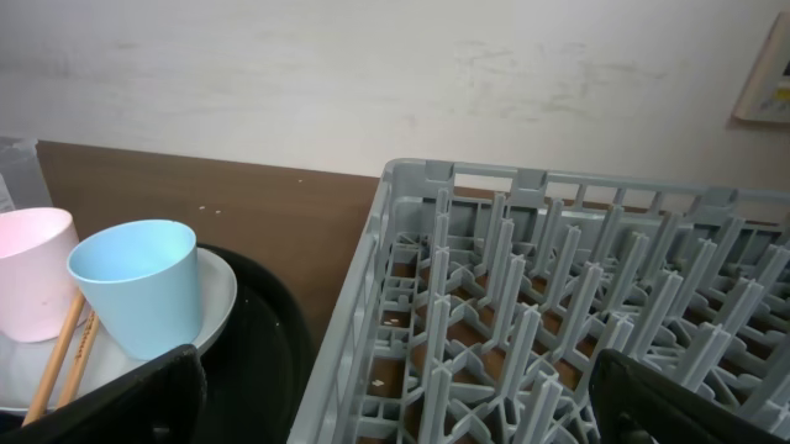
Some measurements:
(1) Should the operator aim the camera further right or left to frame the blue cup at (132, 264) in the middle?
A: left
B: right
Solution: A
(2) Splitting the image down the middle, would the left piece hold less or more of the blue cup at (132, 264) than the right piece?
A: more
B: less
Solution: A
